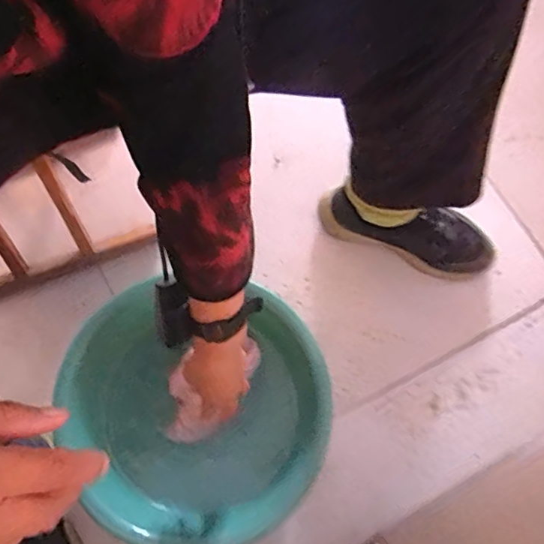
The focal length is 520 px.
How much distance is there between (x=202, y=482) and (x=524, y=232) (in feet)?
2.031

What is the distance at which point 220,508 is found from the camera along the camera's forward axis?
650 millimetres

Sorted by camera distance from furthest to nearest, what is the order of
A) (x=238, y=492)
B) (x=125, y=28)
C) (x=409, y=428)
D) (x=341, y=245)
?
(x=341, y=245), (x=409, y=428), (x=238, y=492), (x=125, y=28)

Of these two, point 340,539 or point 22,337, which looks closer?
point 340,539

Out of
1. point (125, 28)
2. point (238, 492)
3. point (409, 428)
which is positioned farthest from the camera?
point (409, 428)

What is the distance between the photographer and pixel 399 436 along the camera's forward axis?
0.735 meters

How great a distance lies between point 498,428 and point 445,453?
0.089m

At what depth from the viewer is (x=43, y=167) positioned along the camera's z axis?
0.686 m

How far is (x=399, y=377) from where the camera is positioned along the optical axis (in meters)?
0.759

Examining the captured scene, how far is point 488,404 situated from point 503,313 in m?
0.139

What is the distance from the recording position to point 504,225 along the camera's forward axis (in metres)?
0.842

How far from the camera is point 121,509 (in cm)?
61.3

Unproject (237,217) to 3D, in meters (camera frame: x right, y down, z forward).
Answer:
(-0.028, -0.043, 0.414)

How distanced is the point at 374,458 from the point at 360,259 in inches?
11.51

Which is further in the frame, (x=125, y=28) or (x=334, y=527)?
(x=334, y=527)

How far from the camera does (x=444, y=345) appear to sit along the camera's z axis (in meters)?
0.782

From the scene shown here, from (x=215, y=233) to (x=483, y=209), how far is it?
1.878 feet

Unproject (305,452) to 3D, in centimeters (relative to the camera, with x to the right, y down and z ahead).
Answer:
(4.1, 23.0, 65.4)

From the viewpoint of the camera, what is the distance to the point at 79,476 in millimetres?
260

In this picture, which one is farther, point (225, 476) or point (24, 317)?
point (24, 317)

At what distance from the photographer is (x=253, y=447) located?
678 mm

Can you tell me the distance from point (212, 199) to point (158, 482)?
441 millimetres

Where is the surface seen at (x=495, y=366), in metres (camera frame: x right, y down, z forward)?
(0.326, 0.139, 0.777)
